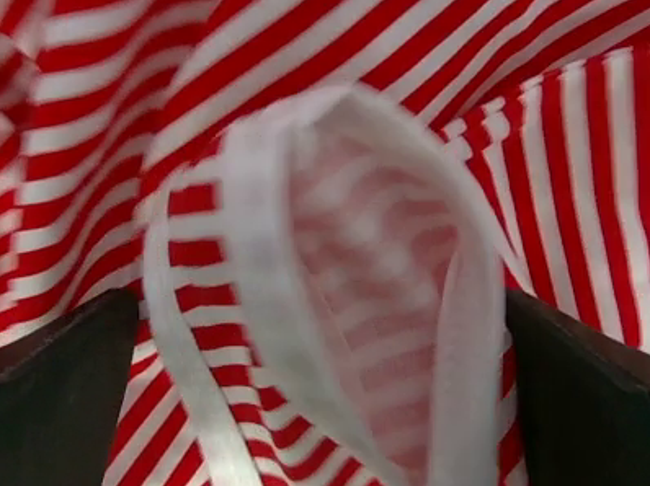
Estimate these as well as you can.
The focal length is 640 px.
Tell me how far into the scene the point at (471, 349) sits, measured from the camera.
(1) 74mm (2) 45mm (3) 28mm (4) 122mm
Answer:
4
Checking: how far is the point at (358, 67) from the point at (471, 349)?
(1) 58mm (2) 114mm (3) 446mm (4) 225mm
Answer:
1
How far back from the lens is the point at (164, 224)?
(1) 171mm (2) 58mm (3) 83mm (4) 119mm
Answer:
4
